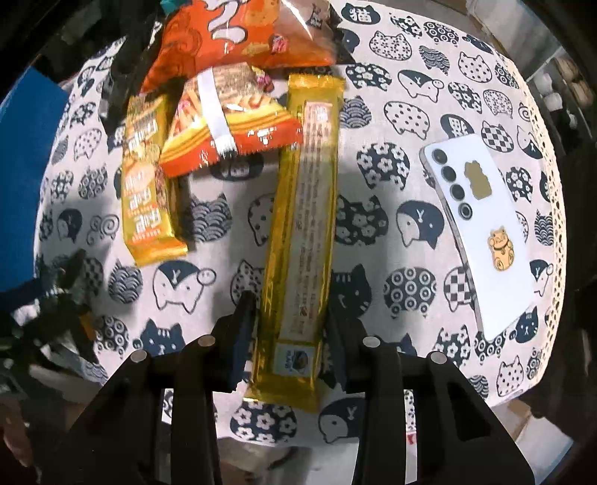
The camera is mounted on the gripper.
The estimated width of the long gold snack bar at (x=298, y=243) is 32 millimetres.
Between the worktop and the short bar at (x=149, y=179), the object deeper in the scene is the worktop.
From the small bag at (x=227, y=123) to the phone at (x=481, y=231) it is 184 millimetres.
